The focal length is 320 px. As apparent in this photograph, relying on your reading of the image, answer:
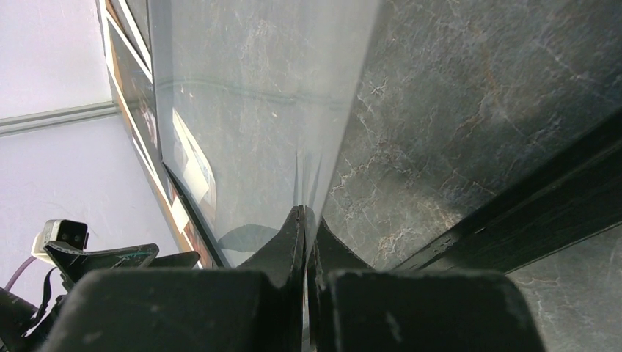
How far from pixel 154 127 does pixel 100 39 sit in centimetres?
33.7

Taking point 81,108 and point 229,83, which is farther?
point 81,108

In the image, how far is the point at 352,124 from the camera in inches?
6.09

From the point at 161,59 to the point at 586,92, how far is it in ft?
1.28

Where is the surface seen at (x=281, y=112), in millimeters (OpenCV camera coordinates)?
(-18, -41, 201)

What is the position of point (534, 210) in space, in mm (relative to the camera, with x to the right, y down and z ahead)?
(72, 11, 101)

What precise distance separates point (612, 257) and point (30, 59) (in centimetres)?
89.4

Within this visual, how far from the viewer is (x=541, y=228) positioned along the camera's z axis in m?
0.10

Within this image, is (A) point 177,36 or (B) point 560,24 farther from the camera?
(A) point 177,36

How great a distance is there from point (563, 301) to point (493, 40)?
87mm

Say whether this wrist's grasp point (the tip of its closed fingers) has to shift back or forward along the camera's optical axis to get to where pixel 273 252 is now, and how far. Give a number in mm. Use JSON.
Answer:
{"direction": "back", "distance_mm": 61}

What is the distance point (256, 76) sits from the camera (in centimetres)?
21.2

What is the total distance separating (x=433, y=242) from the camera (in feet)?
0.46

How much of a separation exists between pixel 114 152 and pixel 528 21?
94.0 centimetres

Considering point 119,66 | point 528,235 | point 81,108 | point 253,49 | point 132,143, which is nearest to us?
point 528,235

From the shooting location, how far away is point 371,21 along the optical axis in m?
0.13

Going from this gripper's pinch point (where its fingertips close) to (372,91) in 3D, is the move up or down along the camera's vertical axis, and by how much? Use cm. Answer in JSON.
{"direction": "up", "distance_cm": 5.4}

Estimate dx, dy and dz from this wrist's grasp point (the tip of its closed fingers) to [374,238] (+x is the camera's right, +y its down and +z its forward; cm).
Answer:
(3.6, 1.6, 2.0)

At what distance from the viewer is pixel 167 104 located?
1.325ft

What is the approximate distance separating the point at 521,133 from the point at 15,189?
96.0 cm

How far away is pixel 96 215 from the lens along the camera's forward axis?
0.76 meters

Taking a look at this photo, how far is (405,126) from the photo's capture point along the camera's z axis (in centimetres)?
13.0

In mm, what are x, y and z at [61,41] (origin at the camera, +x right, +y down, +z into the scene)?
(-500, -274, 635)

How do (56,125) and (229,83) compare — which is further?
(56,125)

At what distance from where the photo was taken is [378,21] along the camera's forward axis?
12.5 centimetres

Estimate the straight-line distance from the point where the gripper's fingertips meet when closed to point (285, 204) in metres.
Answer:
0.09

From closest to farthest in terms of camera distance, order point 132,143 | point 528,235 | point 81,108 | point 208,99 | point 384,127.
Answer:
1. point 528,235
2. point 384,127
3. point 208,99
4. point 132,143
5. point 81,108
